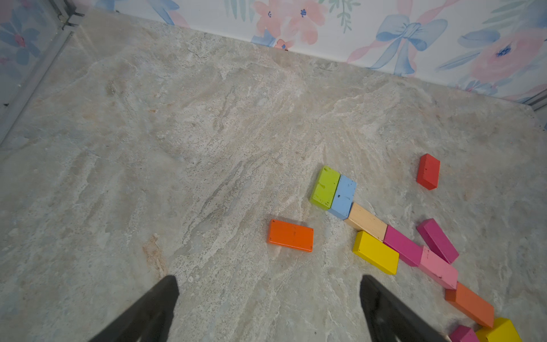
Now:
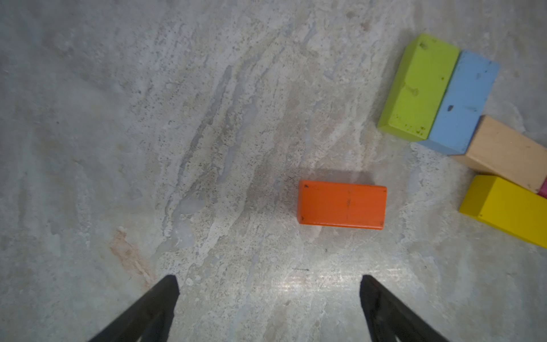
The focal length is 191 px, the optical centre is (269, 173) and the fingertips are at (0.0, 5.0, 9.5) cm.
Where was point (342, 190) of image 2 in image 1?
[291, 226]
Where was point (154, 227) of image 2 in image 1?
[178, 236]
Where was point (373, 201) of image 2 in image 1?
[306, 234]
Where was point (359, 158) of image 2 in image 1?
[300, 214]
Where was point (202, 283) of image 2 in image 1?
[199, 281]
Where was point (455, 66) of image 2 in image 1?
[339, 180]
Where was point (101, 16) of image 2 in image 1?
[184, 129]
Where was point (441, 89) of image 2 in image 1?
[334, 187]
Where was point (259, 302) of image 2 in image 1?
[235, 301]
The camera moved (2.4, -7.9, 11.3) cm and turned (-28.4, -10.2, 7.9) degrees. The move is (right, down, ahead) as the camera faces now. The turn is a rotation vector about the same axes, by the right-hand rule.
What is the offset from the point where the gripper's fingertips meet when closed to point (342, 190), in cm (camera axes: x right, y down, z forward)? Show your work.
Same point in image 1: (291, 226)
Lens distortion: small
With the camera's turn undone = (291, 226) rotated by (28.4, 10.2, -7.9) degrees = (327, 123)
Shift in y = 123 - 190 = -67 px
Pixels from centre = 123 - 173 = -50 px
Depth = (focal length · move down - pixels from centre · move ahead) / shift = (191 · (-7.9) - (-50) · 11.3) / (-67) = (-1508.9 - (-565)) / (-67) = -943.9 / (-67) = 14.1 cm
Right of the camera ≈ 5.4 cm
Down from the camera ≈ 1.1 cm
From the fingertips = (right, down, depth) - fingertips = (5.4, 1.1, 14.1) - (0.0, 5.0, 9.5) = (5.4, -3.9, 4.6) cm
Would the fingertips close on that exact spot? no
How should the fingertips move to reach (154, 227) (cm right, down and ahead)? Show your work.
Same point in image 1: (178, 236)
Lens distortion: small
With the camera's turn undone = (178, 236) rotated by (28.4, 10.2, -7.9) degrees = (222, 147)
Shift in y = 147 - 227 = -80 px
Pixels from centre = 147 - 173 = -26 px
Depth = (focal length · move down - pixels from centre · move ahead) / shift = (191 · (-7.9) - (-26) · 11.3) / (-80) = (-1508.9 - (-293.8)) / (-80) = -1215.1 / (-80) = 15.2 cm
Right of the camera ≈ -9.1 cm
Down from the camera ≈ 3.9 cm
From the fingertips = (right, down, depth) - fingertips = (-9.1, 3.9, 15.2) - (0.0, 5.0, 9.5) = (-9.1, -1.1, 5.7) cm
Would the fingertips close on that exact spot? no
